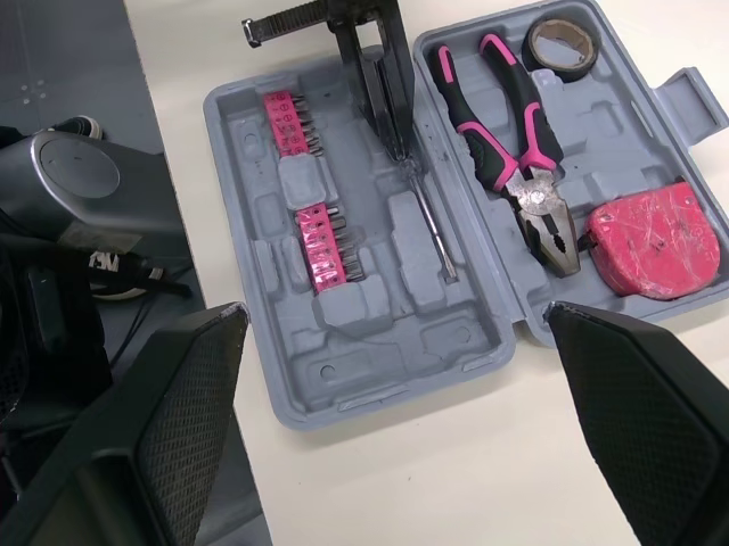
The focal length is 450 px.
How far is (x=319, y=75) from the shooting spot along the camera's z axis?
26.4 centimetres

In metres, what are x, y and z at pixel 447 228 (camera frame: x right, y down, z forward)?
(0.041, -0.027, 0.234)

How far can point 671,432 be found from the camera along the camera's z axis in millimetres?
63

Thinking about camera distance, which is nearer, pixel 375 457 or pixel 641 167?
pixel 375 457

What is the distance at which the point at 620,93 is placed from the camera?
10.24 inches

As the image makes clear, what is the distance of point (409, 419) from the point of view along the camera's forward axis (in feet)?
0.720

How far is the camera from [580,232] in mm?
242

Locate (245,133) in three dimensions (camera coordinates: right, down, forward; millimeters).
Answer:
(-74, -88, 265)

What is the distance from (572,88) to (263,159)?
0.619ft

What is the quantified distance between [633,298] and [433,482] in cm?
13.6

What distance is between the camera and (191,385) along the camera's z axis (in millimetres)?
71

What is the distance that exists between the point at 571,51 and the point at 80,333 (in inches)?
14.06

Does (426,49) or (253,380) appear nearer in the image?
(253,380)

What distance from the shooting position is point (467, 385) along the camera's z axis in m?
0.223

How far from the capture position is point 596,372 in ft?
0.273

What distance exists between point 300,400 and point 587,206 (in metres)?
0.184

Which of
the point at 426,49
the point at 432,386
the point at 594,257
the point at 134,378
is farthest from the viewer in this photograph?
the point at 426,49

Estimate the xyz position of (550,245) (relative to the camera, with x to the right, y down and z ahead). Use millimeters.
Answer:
(94, -18, 231)

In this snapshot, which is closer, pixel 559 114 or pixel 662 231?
pixel 662 231

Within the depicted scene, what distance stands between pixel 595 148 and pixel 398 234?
0.412ft

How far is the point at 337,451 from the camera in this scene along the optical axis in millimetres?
216

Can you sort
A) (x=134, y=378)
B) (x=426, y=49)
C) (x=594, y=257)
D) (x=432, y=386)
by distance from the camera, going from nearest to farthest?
(x=134, y=378) < (x=432, y=386) < (x=594, y=257) < (x=426, y=49)

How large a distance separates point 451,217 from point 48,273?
0.812 ft
